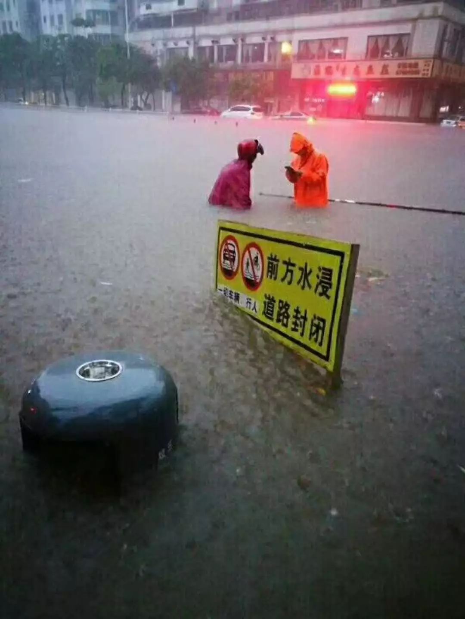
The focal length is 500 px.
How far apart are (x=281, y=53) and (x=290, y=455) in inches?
1921

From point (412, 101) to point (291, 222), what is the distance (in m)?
37.1

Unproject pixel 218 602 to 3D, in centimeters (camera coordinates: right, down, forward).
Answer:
(-3, 75, 128)

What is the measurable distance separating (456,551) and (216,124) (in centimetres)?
2798

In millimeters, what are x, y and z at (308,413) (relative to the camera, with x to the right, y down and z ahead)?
(309, 425, 2033)

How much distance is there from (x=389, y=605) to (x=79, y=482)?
0.99 m

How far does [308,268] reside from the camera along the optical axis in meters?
2.20

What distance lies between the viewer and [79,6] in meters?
57.6

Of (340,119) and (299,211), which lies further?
(340,119)

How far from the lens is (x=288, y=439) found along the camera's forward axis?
1.87 meters

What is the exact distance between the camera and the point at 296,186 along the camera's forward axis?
6340mm

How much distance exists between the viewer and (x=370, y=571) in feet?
4.52

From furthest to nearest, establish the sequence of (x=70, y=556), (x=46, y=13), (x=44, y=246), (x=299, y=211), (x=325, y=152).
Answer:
(x=46, y=13) > (x=325, y=152) > (x=299, y=211) > (x=44, y=246) > (x=70, y=556)

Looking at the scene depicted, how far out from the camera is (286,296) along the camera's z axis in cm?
238

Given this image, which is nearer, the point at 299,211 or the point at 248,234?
the point at 248,234

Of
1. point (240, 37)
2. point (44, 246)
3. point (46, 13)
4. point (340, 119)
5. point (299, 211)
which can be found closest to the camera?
point (44, 246)

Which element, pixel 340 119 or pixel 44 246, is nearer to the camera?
pixel 44 246

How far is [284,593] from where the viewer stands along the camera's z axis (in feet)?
4.30

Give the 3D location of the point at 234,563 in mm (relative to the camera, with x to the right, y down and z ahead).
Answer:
(5, 703, 1383)

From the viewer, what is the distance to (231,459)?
1.77 metres

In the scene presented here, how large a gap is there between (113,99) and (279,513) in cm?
5922

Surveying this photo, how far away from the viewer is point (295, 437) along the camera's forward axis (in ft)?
6.19

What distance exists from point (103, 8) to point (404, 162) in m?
57.4
